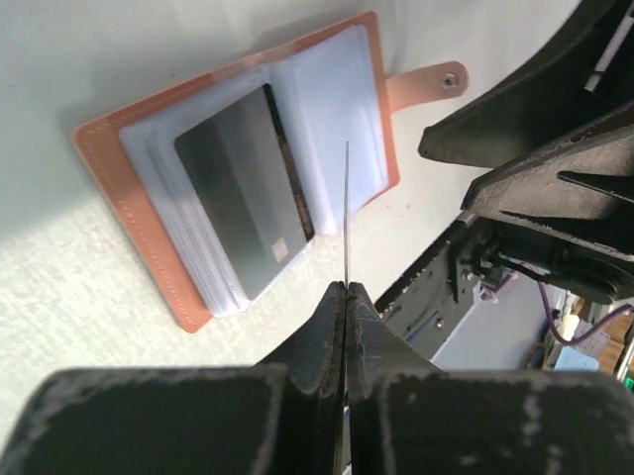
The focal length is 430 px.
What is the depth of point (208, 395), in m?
0.03
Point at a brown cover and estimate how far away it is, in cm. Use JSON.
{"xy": [96, 142], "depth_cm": 14.6}
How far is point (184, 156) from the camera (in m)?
0.15
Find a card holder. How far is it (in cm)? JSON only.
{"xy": [213, 158], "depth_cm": 16.6}
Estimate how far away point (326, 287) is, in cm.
27.5
